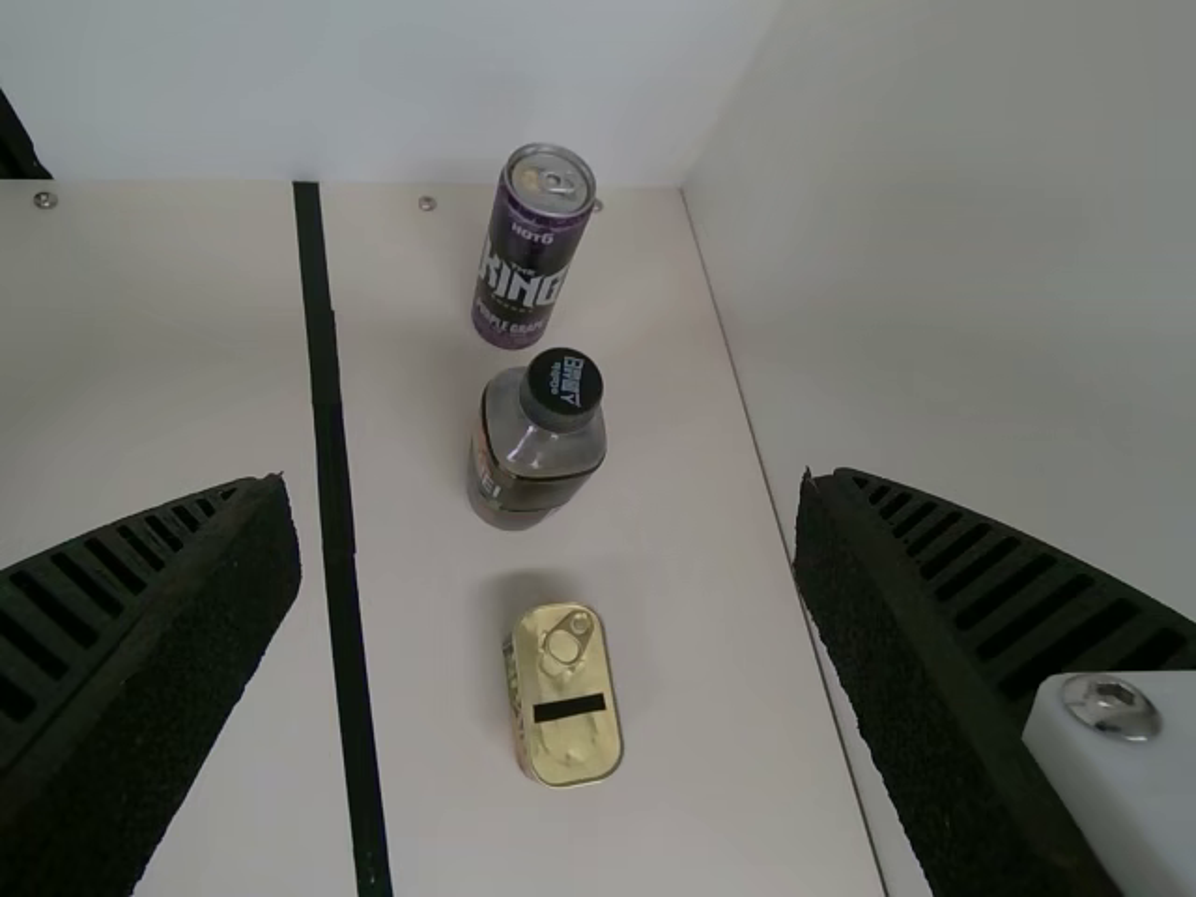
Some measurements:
the bottle distance from lens: 38.0 cm
point-to-point distance the can at (546,182)–the bottle at (537,447): 15.9 cm
the can at (546,182) width estimate: 5.4 cm
range to the can at (546,182): 42.3 cm
